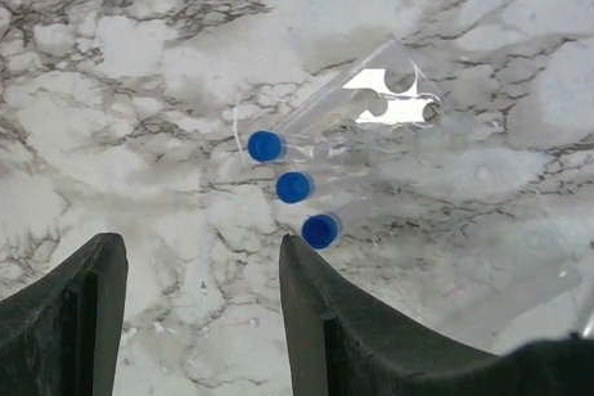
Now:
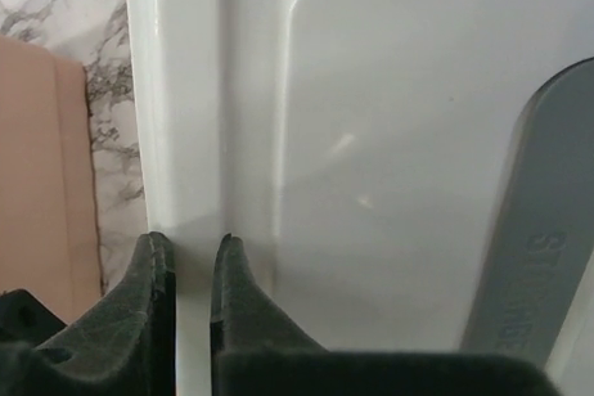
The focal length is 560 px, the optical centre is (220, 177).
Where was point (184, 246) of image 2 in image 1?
moved
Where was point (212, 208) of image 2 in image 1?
moved
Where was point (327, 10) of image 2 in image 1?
out of view
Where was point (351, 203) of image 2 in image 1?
out of view
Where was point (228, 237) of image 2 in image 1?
moved
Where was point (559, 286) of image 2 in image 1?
out of view
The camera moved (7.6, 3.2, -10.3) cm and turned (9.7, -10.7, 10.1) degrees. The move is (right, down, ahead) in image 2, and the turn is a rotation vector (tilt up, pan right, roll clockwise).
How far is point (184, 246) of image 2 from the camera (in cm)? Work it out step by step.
Match in image 1: it moved, so can't triangulate
Depth ≈ 13.9 cm
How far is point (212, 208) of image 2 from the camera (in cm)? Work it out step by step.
Match in image 1: it moved, so can't triangulate
Depth ≈ 13.7 cm
